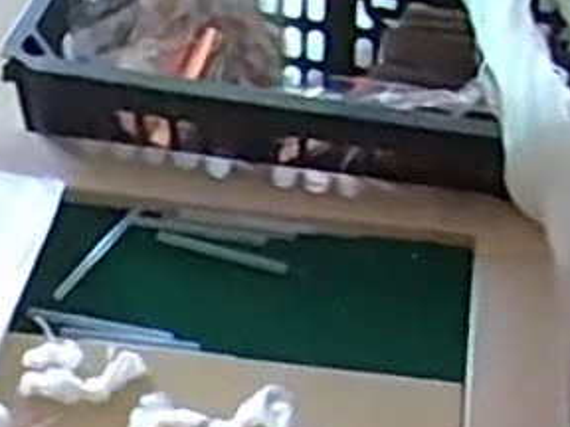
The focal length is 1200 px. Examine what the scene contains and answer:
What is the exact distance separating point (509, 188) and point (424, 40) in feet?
0.678

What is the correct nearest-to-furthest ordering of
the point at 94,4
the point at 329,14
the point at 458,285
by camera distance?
the point at 458,285 → the point at 94,4 → the point at 329,14

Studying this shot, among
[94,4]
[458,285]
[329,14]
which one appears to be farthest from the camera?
[329,14]

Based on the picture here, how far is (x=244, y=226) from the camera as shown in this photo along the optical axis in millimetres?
708

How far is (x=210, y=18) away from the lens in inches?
36.39

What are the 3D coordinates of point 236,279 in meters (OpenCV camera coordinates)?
(-0.027, 0.038, 0.686)

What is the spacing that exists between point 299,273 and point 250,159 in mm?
106

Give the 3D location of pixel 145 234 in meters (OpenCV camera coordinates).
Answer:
(-0.080, 0.012, 0.699)

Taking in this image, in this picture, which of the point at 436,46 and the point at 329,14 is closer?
the point at 436,46

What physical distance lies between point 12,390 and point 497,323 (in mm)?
272

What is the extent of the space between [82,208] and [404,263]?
7.51 inches

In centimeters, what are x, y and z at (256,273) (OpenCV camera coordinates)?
(-1.6, 3.4, 68.6)

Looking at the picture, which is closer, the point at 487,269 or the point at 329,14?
the point at 487,269

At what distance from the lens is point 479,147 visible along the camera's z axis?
0.714 meters

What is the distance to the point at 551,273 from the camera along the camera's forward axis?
0.692 m

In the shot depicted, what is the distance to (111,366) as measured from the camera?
616 millimetres

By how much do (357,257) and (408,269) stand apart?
3.1 cm

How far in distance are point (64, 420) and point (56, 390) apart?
0.62 inches

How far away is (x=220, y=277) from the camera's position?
68.8 centimetres

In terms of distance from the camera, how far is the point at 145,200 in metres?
0.717

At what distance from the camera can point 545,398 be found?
2.271 feet

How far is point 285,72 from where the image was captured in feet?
3.440

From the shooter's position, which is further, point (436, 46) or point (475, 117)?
point (436, 46)
